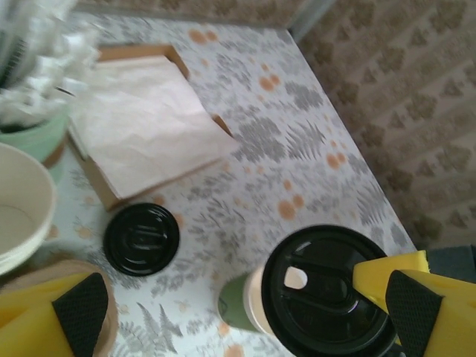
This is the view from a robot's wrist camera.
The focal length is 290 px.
- So which is further, the black lid near x=143, y=236 or the paper-lined cardboard tray?
- the paper-lined cardboard tray
